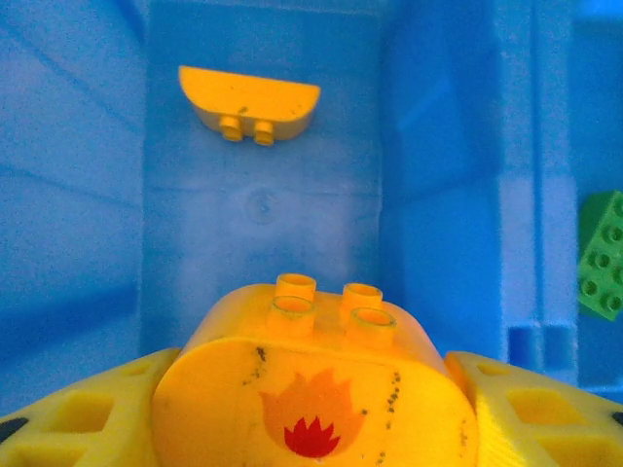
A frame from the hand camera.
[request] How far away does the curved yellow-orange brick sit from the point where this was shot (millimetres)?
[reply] 172 millimetres.
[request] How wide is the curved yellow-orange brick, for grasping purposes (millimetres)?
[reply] 33 millimetres.
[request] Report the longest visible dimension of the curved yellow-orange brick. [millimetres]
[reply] 55 millimetres.
